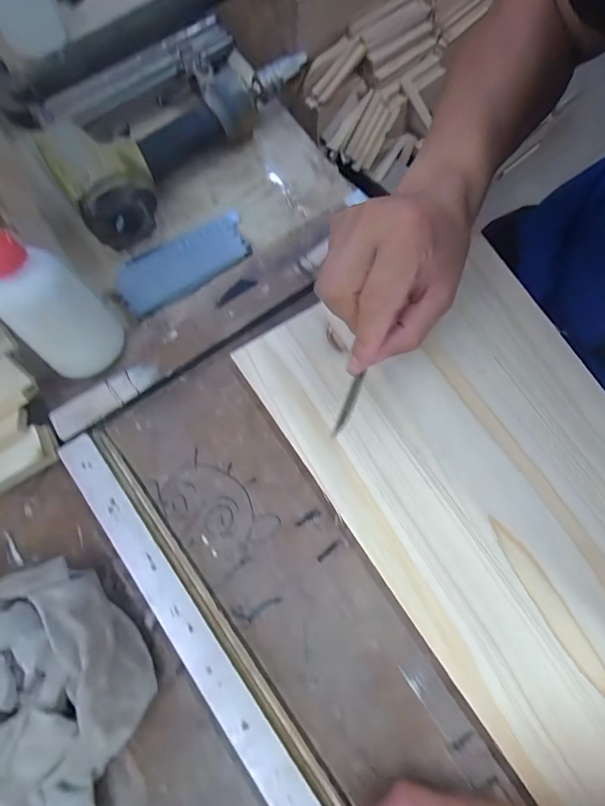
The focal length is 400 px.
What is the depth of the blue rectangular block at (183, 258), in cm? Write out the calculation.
Opposite edges: (121, 296), (243, 235)
Actual size ≈ 12.3 cm
Apparent size = √((243 − 121)² + (296 − 235)²) = 136 px
Distance from the camera = focal length × actual size ÷ apparent size = 400 × 12.3 ÷ 136 = 36.2 cm
